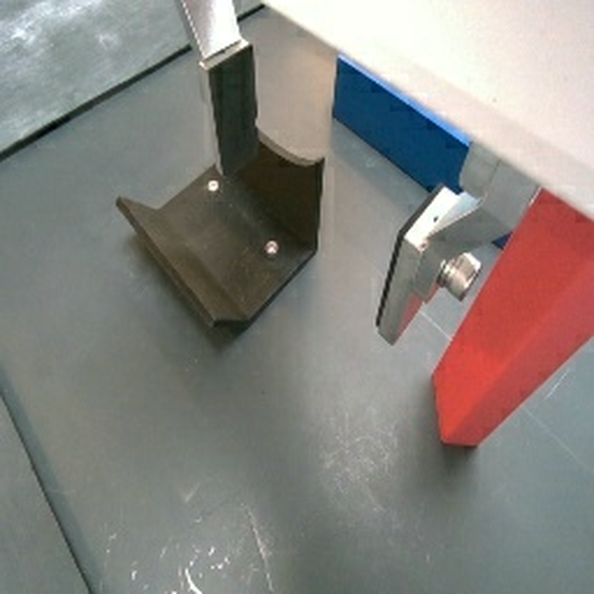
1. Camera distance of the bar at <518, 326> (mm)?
156 mm
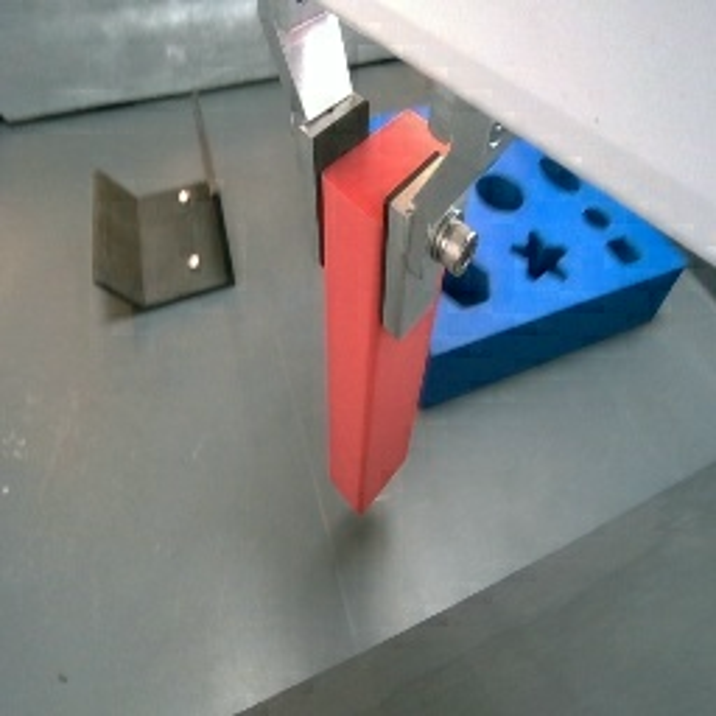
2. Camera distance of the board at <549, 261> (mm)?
359 mm
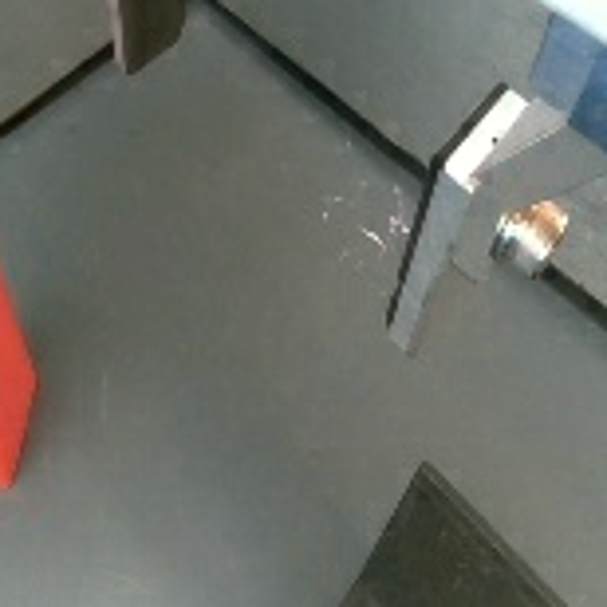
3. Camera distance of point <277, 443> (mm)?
254 mm
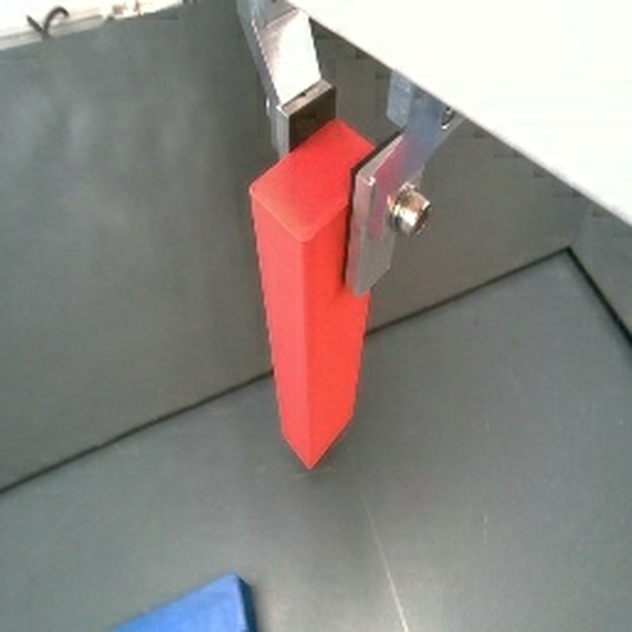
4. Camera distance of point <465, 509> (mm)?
272 mm
